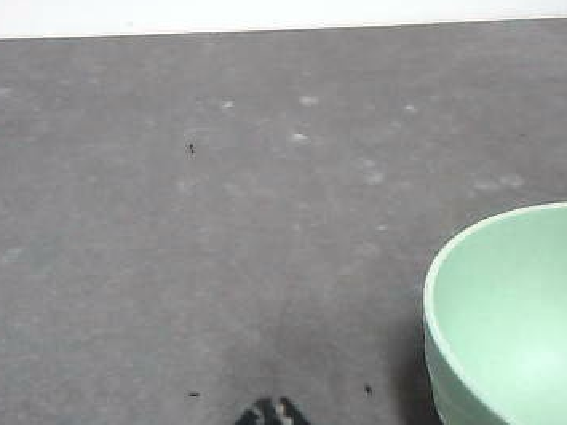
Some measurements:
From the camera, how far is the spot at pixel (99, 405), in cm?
29.5
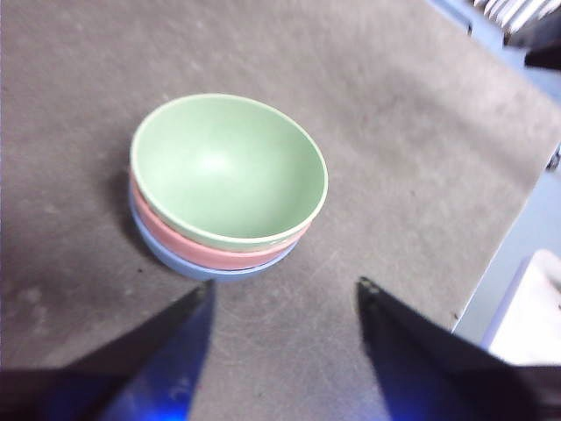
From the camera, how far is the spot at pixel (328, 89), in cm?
59.0
